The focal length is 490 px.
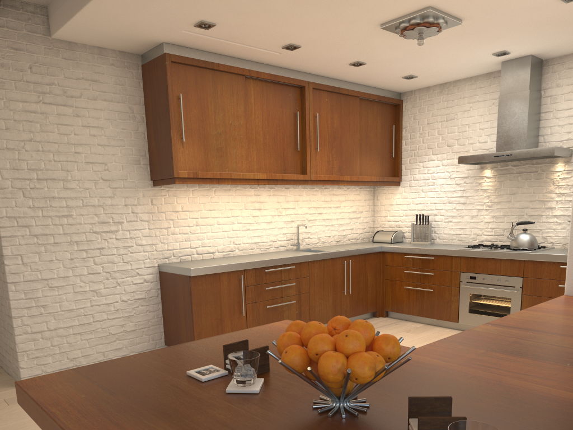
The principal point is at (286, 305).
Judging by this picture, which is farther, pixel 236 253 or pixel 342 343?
pixel 236 253

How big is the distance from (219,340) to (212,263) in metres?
2.86

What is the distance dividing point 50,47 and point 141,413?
388cm

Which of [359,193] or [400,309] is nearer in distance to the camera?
[400,309]

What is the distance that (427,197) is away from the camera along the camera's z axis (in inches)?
244

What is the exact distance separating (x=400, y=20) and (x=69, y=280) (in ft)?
11.2

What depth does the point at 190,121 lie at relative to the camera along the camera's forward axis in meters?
4.36

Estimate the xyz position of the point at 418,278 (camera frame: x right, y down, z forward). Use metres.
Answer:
(1.56, -0.32, 5.77)

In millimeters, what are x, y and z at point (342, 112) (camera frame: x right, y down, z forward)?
(646, -2217, 5602)

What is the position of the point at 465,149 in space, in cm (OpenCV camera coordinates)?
(210, -183, 572)

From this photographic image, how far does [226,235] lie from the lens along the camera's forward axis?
5273 mm

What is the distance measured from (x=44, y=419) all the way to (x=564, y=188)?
5.31 m

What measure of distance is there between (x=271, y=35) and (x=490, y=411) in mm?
3820

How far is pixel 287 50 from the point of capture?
442cm

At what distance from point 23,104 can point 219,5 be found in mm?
1742

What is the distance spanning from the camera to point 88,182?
14.0ft

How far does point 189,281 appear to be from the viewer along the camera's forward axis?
14.4ft

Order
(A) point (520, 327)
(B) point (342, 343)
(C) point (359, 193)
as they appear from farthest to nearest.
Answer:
(C) point (359, 193) → (A) point (520, 327) → (B) point (342, 343)

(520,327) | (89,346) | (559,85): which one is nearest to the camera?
(520,327)

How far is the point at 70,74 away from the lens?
4.05 m

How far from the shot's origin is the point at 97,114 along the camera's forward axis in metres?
4.23

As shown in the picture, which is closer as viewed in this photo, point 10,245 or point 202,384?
point 202,384

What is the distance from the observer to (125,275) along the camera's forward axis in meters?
4.58
